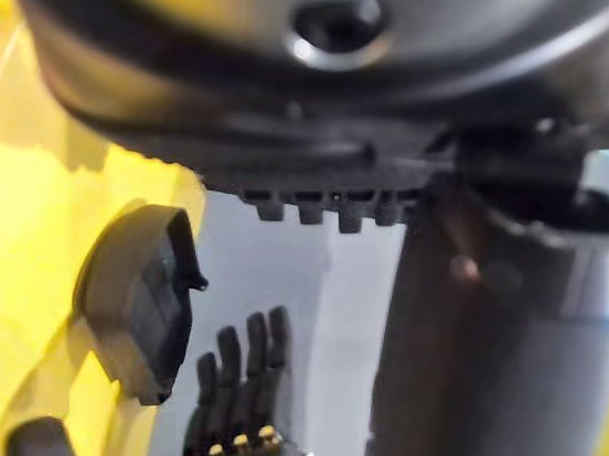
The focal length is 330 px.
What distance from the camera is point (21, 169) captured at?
0.198 m

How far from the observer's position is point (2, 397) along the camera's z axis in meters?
0.200

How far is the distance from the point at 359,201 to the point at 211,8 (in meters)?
0.057

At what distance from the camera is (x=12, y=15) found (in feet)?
0.603

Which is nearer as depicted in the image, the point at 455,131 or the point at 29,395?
the point at 455,131

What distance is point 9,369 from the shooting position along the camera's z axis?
0.203m

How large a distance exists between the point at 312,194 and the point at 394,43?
48 millimetres

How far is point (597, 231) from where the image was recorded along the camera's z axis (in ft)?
0.140

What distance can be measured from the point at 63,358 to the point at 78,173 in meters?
0.138

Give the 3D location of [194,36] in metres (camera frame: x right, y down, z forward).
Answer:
(-0.014, -0.025, 0.046)

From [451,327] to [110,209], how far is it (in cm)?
32.1

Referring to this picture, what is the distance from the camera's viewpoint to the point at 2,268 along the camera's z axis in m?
0.191

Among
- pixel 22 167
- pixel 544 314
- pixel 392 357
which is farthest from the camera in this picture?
pixel 22 167

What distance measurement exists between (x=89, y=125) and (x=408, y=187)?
0.058m

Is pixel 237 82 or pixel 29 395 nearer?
pixel 237 82

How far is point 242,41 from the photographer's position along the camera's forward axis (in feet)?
0.151

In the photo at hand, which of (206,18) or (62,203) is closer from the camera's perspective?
(206,18)

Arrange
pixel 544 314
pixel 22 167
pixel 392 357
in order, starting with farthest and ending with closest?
pixel 22 167 → pixel 392 357 → pixel 544 314

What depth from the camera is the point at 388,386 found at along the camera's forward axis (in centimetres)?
6.3

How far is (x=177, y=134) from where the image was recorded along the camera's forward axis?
5.7cm

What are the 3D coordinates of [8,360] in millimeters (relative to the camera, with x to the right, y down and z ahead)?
(-173, 78, 201)

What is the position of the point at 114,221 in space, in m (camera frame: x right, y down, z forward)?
(-0.164, -0.004, 0.303)

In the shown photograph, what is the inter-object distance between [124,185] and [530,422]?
0.356 meters
